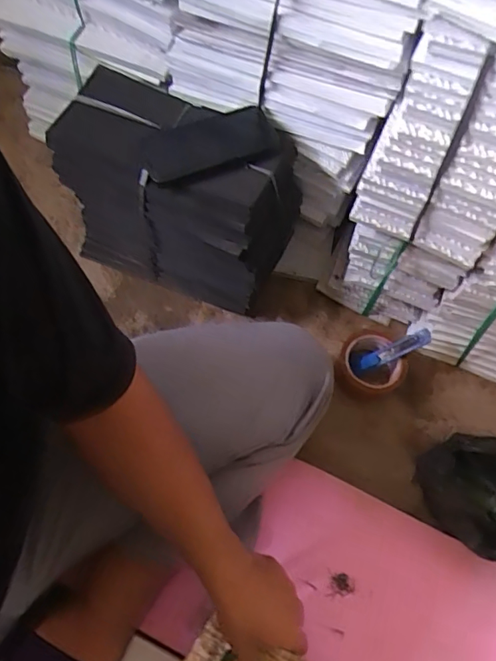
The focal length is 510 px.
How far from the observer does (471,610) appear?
635 mm

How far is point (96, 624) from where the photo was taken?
559mm

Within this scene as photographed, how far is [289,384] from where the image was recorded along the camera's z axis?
0.583 m

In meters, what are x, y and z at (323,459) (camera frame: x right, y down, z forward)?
(0.107, 0.184, 0.732)

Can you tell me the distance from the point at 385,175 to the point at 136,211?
0.313m

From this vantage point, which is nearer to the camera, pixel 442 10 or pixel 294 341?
pixel 442 10

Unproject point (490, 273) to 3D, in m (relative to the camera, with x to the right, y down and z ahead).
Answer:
(0.287, -0.067, 0.608)

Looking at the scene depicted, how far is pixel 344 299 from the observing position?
782mm

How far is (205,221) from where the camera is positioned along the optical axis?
0.609 m

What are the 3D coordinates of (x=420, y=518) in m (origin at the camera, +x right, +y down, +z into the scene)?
(0.228, 0.248, 0.678)

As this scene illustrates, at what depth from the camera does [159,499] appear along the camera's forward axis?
453mm

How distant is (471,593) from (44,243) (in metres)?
0.637

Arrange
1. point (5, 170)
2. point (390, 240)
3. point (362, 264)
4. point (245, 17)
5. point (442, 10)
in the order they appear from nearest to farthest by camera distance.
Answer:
point (5, 170)
point (442, 10)
point (245, 17)
point (390, 240)
point (362, 264)

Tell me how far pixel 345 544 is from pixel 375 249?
14.93 inches

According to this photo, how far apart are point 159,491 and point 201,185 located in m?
0.344

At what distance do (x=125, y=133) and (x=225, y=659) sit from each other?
2.087 ft

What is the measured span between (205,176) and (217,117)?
0.102 meters

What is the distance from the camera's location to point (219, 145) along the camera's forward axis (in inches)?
24.65

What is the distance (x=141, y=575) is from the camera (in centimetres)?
59.9

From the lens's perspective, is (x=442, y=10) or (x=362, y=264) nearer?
(x=442, y=10)

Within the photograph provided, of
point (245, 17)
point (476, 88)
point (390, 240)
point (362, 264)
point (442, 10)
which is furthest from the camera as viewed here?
point (362, 264)

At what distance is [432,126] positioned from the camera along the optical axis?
18.87 inches

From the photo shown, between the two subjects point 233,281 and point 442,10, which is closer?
point 442,10
